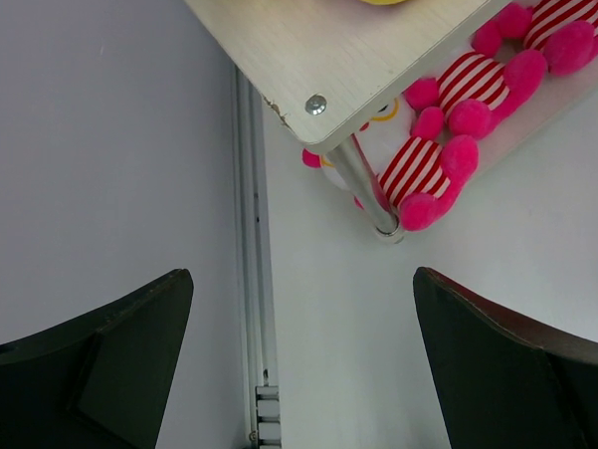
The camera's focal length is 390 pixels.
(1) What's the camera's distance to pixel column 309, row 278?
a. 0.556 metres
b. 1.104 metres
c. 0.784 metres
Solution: a.
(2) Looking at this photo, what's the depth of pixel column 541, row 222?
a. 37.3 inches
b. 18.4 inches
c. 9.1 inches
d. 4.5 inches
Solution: b.
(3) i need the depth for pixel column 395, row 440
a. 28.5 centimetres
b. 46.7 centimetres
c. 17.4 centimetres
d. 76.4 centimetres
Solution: b.
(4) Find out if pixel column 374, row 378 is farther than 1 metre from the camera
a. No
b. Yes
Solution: a.
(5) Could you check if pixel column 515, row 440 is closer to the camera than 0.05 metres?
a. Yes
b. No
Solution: b.
